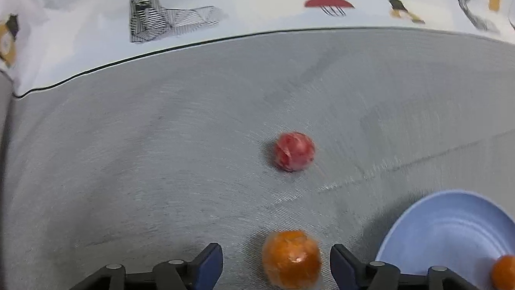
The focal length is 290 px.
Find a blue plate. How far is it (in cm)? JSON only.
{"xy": [451, 226], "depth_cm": 21.5}
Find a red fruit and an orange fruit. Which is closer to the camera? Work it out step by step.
Red fruit: at (294, 156), depth ≈ 21.7 cm
Orange fruit: at (510, 273), depth ≈ 17.7 cm
Comparison: 17.7 < 21.7
Closer to the camera: orange fruit
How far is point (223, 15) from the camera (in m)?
0.319
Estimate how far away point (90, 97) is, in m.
0.239
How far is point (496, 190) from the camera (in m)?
0.248
